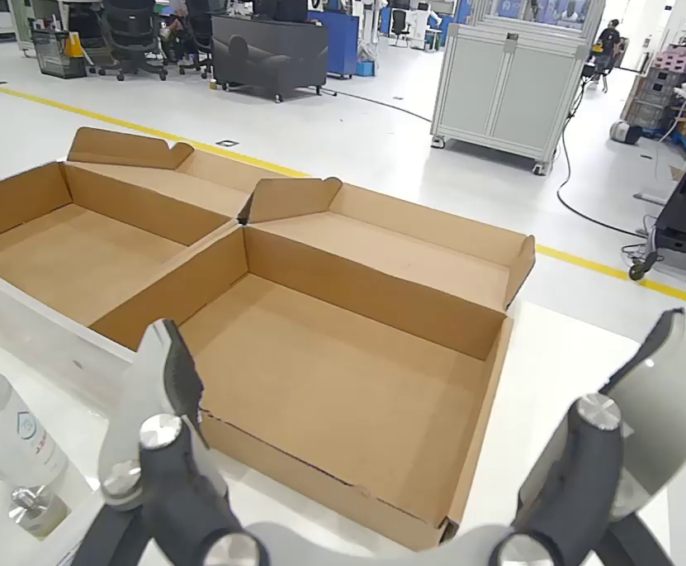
Prompt: Find how much deeper the surface at (407, 145) is than the surface at (491, 500) in this image. [mm] Number only.
Response: 2626

Prompt: Which has more distance from the camera: the surface at (191, 292) or the surface at (314, 489)?
Response: surface at (191, 292)

Prompt: Please determine whether the surface at (506, 389) is closer to the camera than the surface at (623, 145).
Response: yes

Prompt: Estimate the camera's range to the surface at (551, 41). [mm] Number only.
Response: 2185

